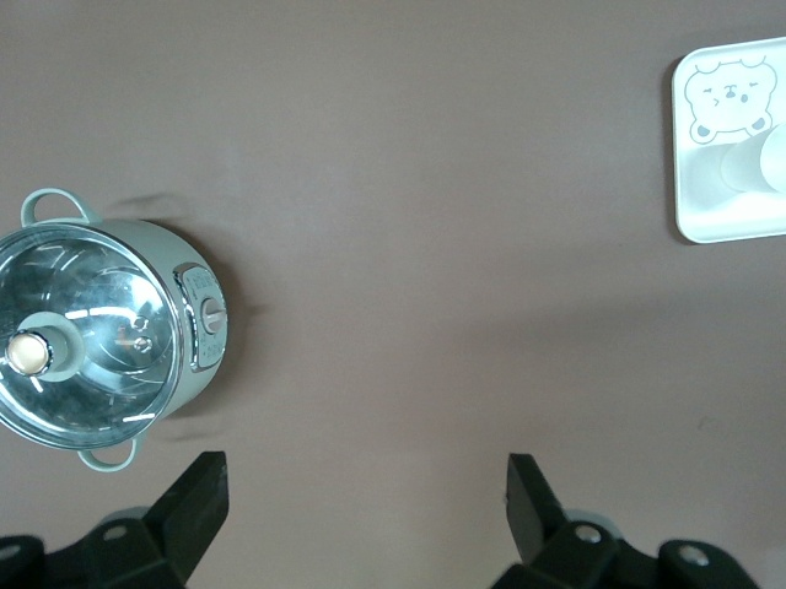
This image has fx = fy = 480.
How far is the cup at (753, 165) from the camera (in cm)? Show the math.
Actual size ~ 6.0 cm
Edge pixels: (753, 136), (753, 190)
Apparent size = 190 - 136 = 54 px
Depth = focal length * actual size / apparent size = 480 * 6.0 / 54 = 53.3 cm
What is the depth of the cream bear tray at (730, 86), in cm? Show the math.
Actual size ~ 22.2 cm
Edge pixels: (729, 46), (729, 239)
Apparent size = 239 - 46 = 193 px
Depth = focal length * actual size / apparent size = 480 * 22.2 / 193 = 55.2 cm
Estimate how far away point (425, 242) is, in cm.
59.3
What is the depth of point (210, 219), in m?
0.60
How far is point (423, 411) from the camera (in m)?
0.62
